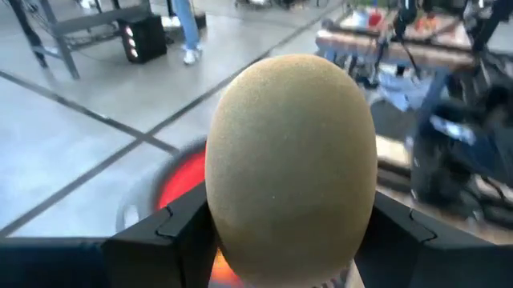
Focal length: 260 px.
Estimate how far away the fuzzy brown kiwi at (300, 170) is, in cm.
7.0
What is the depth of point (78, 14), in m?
2.644
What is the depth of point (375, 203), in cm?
7.8
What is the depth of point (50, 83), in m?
2.586
